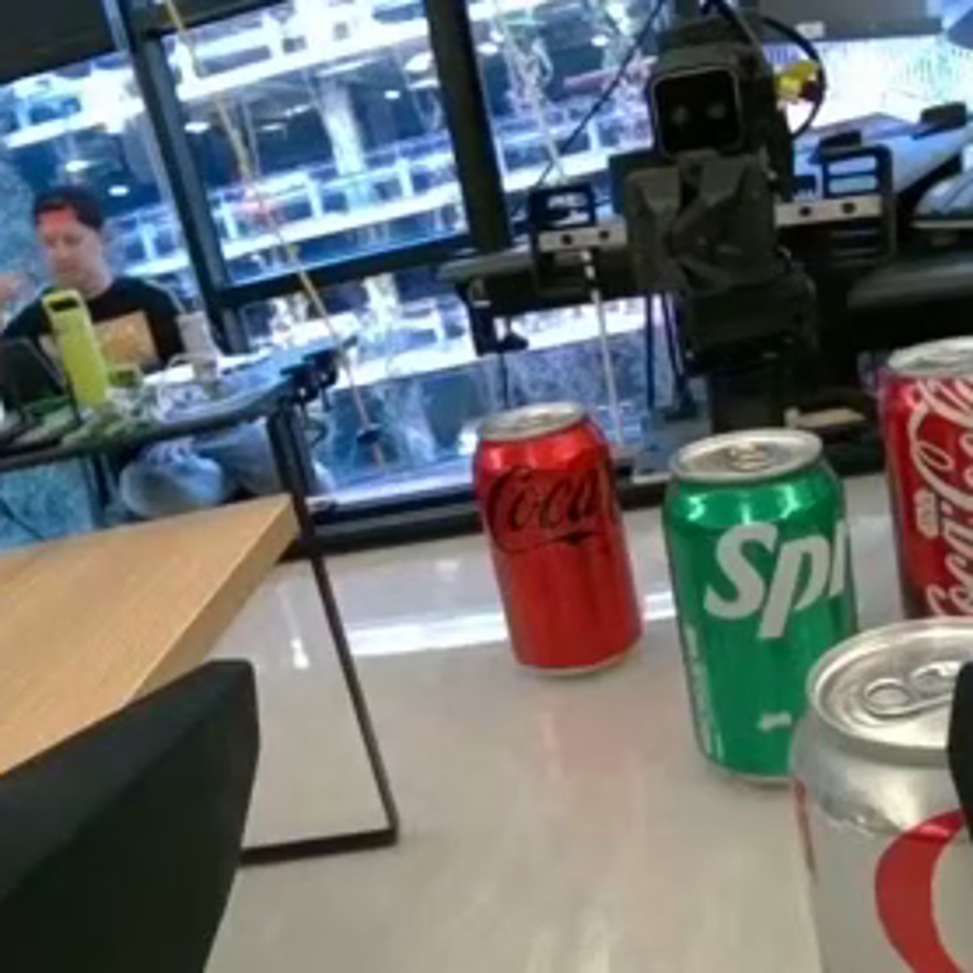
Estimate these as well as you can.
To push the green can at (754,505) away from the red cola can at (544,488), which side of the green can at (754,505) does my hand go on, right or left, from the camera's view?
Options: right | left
left
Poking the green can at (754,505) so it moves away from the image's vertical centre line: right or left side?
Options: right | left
left
